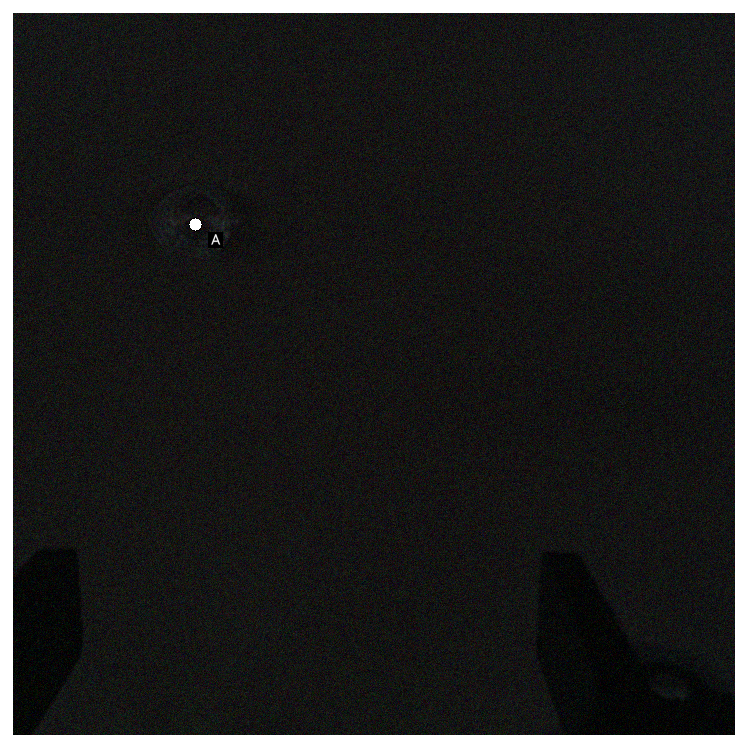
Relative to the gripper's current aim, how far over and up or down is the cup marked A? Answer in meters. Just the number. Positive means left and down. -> 0.110, -0.056
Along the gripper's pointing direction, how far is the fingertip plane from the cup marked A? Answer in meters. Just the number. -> 0.415
